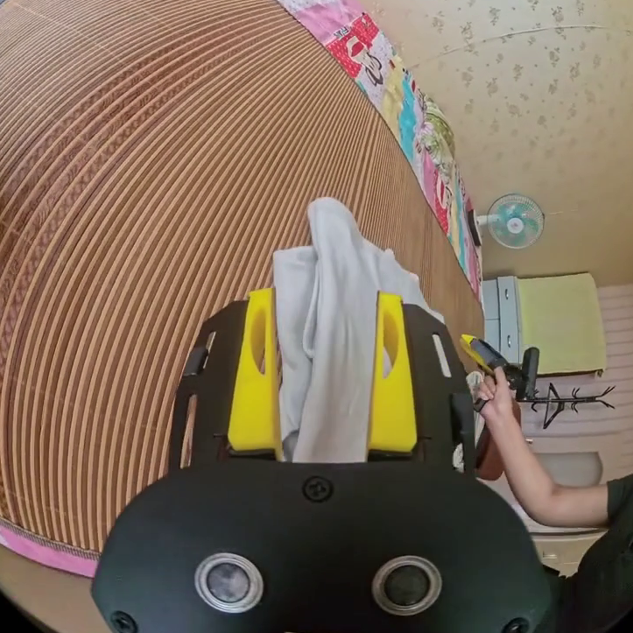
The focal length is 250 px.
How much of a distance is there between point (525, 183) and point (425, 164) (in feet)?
3.45

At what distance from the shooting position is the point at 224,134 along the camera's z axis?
0.645 feet

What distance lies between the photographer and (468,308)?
100.6cm

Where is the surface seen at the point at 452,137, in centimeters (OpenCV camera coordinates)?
(67.1, -88.5, 90.0)

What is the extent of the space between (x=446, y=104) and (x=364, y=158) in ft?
3.62

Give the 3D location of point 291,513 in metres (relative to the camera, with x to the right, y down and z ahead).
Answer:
(-0.006, 0.044, 0.045)

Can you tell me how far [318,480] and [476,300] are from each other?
4.719 feet

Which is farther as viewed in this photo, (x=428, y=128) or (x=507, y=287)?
(x=507, y=287)

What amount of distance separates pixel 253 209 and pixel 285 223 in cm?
4.2

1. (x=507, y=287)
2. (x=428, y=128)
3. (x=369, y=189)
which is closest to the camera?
(x=369, y=189)

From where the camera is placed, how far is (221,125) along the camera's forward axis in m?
0.19

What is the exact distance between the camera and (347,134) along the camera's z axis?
353mm

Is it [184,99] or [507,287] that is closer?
[184,99]

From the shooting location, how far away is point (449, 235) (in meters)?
0.86

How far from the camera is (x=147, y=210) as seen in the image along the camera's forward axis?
154 mm

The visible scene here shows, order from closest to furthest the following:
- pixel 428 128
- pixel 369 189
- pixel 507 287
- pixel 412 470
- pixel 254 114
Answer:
pixel 412 470, pixel 254 114, pixel 369 189, pixel 428 128, pixel 507 287

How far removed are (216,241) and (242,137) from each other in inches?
4.87

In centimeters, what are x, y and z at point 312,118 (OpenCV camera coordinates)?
(-0.9, -29.2, 29.3)

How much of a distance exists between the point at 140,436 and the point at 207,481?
0.15 m

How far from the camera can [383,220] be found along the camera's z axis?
426 mm

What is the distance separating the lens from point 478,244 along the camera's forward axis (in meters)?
1.37

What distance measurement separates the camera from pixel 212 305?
19.5 cm

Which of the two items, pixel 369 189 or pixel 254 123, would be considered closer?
pixel 254 123
